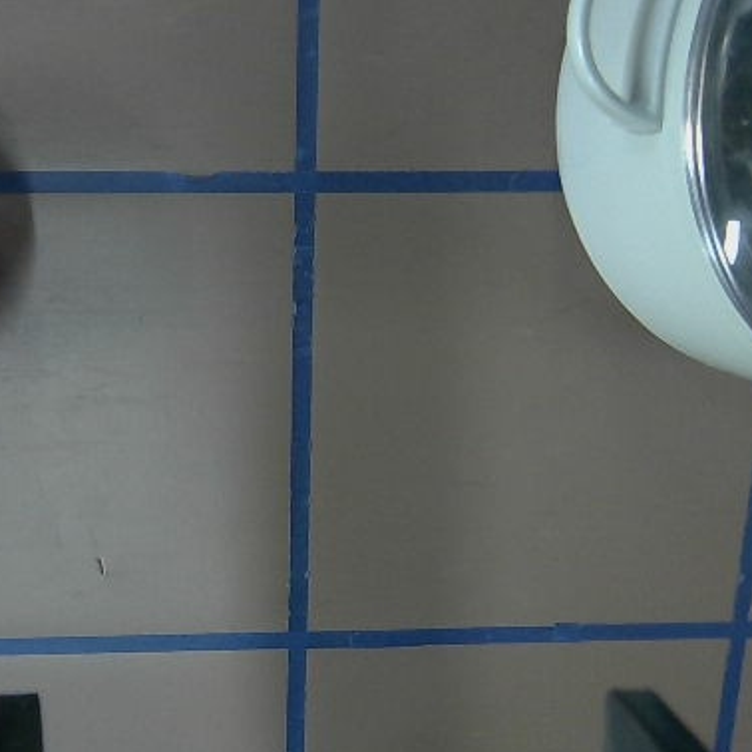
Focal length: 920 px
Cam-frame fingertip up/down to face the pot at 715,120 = Up
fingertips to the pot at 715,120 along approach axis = 16.1 cm
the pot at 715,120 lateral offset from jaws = 14.5 cm to the right
